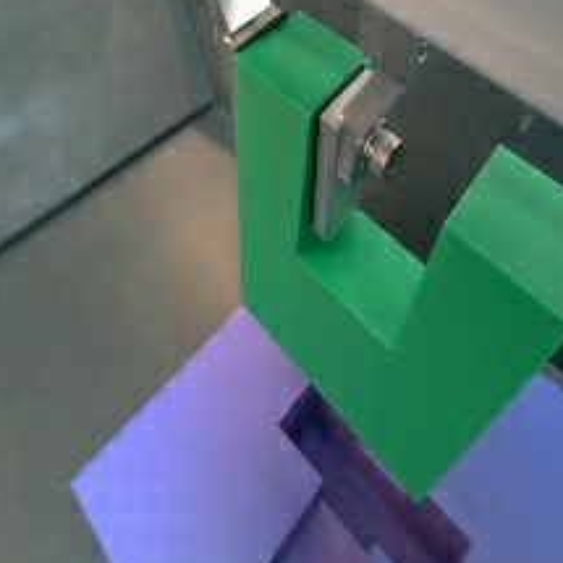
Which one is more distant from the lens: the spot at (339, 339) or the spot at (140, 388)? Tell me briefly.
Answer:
The spot at (140, 388) is deeper.
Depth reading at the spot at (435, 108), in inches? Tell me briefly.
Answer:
Roughly 13.0 inches from the viewpoint.
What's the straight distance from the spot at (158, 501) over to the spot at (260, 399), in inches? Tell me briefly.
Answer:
2.8 inches or so.
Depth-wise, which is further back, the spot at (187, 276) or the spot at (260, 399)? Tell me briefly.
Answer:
The spot at (187, 276) lies farther out.
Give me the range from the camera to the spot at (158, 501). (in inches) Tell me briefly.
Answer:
Looks like 8.6 inches.
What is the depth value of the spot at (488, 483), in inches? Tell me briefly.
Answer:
Roughly 8.9 inches from the viewpoint.
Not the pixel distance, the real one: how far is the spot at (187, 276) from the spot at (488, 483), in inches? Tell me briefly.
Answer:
Close to 10.0 inches.
